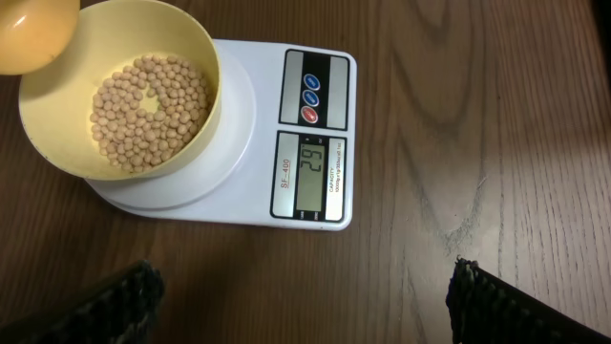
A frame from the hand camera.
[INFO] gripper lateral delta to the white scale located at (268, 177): left: 3 cm
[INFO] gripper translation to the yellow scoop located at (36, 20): left: 14 cm, up: 7 cm and forward: 10 cm
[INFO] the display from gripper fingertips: 15 cm
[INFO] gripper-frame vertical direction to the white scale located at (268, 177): down
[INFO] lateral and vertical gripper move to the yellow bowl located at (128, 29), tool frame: left: 12 cm and up: 7 cm
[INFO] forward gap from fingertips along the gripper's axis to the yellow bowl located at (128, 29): 16 cm
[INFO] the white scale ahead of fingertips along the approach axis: 14 cm
